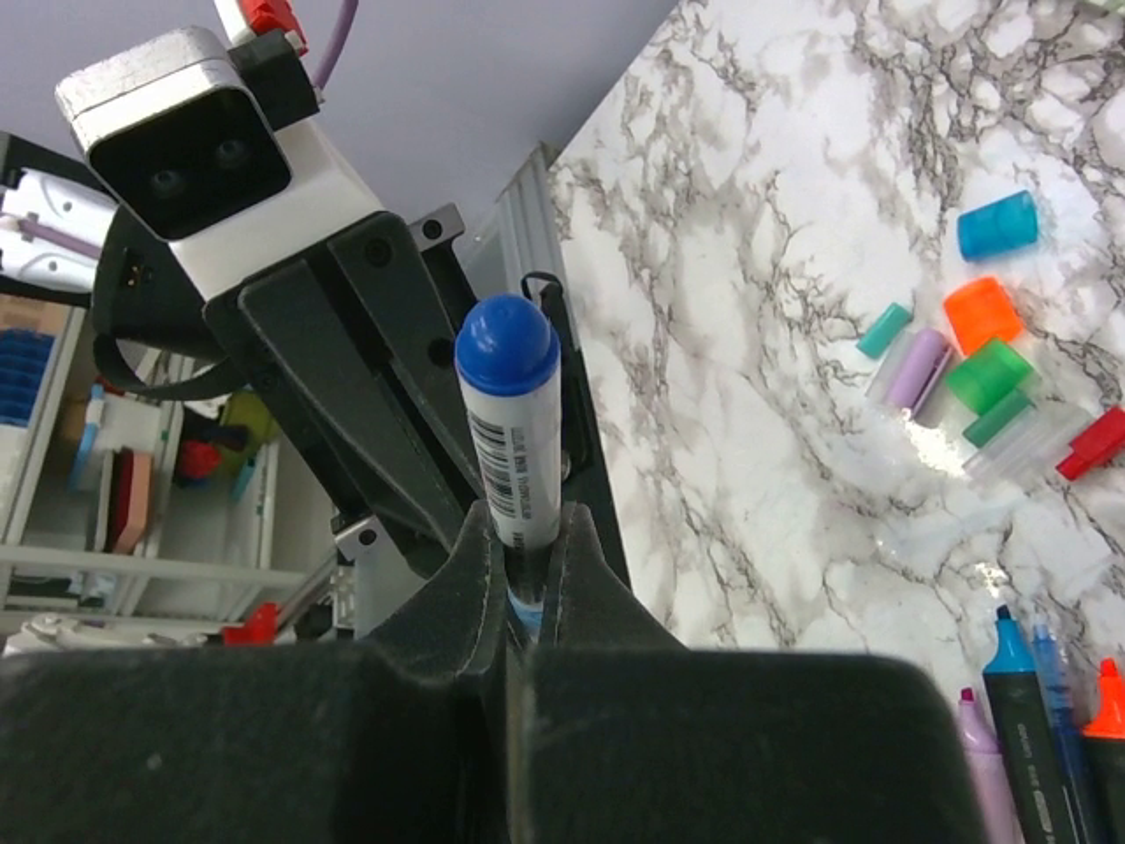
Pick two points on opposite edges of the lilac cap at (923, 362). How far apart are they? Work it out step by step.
Physical size ≈ 3.9 cm
Endpoints: (902, 407), (938, 333)
Size in the image = √((938 - 902)² + (407 - 333)²) = 82 px
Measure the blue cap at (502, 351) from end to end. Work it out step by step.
Physical size ≈ 1.2 cm
Endpoints: (469, 385), (540, 314)
Size in the image = √((540 - 469)² + (385 - 314)²) = 100 px
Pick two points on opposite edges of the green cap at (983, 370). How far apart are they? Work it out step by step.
Physical size ≈ 2.3 cm
Endpoints: (971, 357), (1005, 394)
Size in the image = √((1005 - 971)² + (394 - 357)²) = 50 px
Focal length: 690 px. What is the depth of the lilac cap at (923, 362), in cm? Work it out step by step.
Distance = focal length × physical size / size in the image = 690 × 3.9 / 82 = 32.8 cm
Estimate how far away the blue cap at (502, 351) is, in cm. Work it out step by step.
Distance = focal length × physical size / size in the image = 690 × 1.2 / 100 = 8.3 cm
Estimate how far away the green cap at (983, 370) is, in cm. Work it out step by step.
Distance = focal length × physical size / size in the image = 690 × 2.3 / 50 = 31.7 cm
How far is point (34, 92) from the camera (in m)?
0.58
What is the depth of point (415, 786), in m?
0.05
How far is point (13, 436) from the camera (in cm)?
191.1
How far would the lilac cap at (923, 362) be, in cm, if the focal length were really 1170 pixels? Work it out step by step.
Distance = focal length × physical size / size in the image = 1170 × 3.9 / 82 = 55.6 cm
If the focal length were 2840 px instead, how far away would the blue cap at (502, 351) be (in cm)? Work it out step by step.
Distance = focal length × physical size / size in the image = 2840 × 1.2 / 100 = 34.1 cm
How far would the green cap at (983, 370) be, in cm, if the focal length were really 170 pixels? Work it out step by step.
Distance = focal length × physical size / size in the image = 170 × 2.3 / 50 = 7.8 cm
